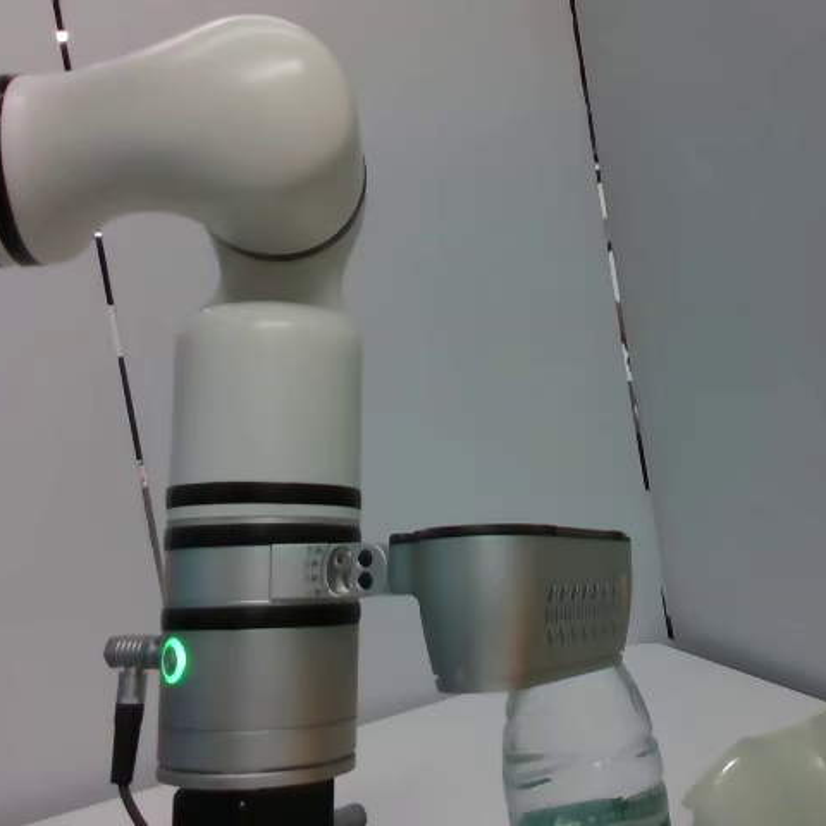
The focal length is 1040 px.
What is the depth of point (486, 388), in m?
0.859
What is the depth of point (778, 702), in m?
0.723
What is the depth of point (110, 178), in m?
0.323
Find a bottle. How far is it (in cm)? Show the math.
Position in the image: (573, 768)
Edges: (503, 745), (658, 745)
Size in pixels = 658 - 503 = 155 px
Physical size ≈ 5.7 cm
Depth = focal length × physical size / size in pixels = 1040 × 5.7 / 155 = 38.2 cm
